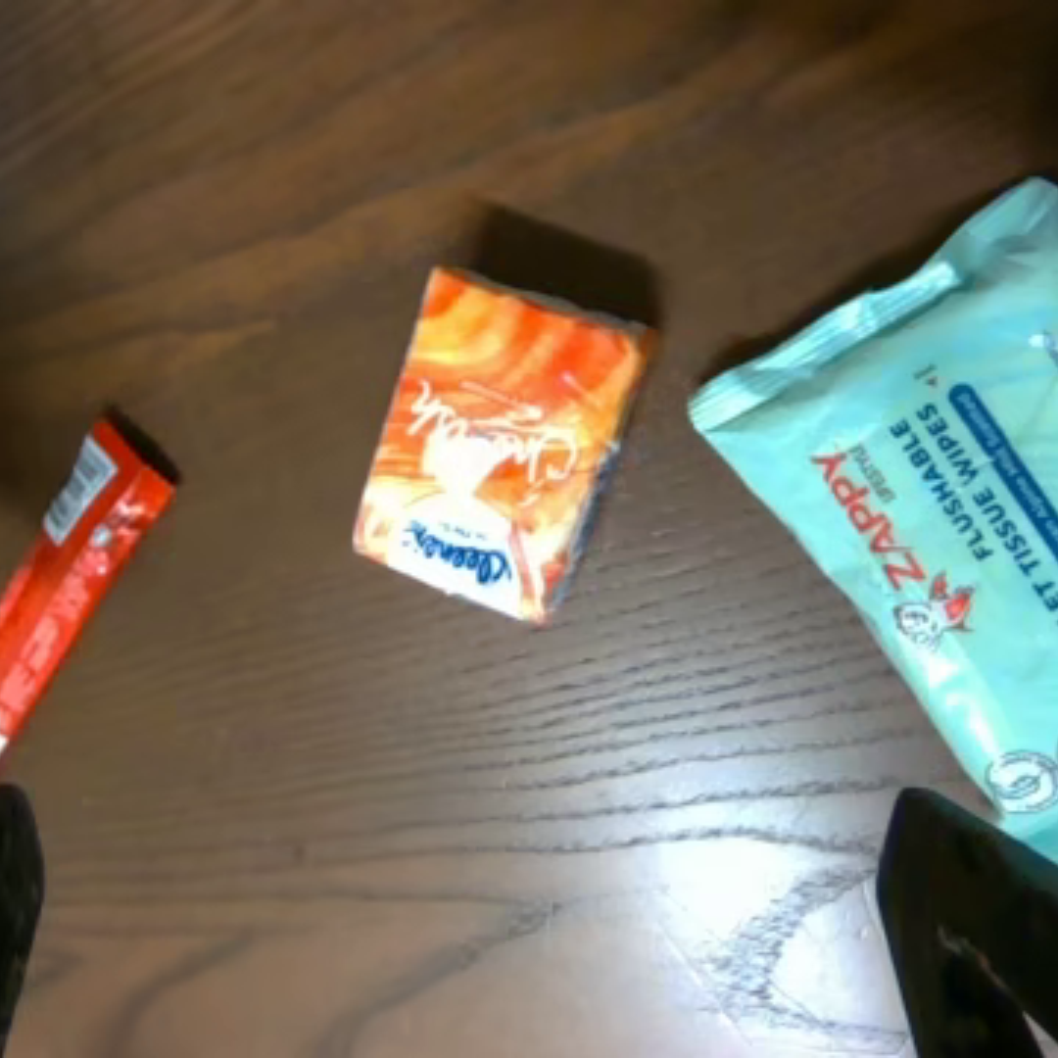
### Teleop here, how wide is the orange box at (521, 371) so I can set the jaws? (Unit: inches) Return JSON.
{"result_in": 2.1}

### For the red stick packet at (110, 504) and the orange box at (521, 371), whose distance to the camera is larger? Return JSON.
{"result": "red stick packet"}

